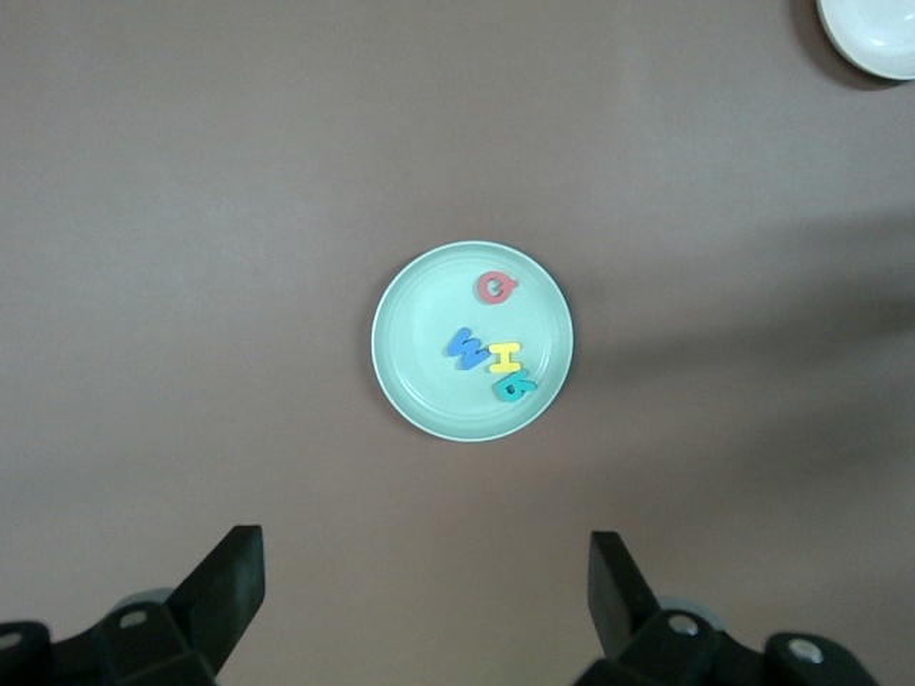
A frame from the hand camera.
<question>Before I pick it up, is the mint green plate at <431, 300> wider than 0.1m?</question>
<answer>Yes</answer>
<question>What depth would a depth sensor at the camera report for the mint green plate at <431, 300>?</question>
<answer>0.556m</answer>
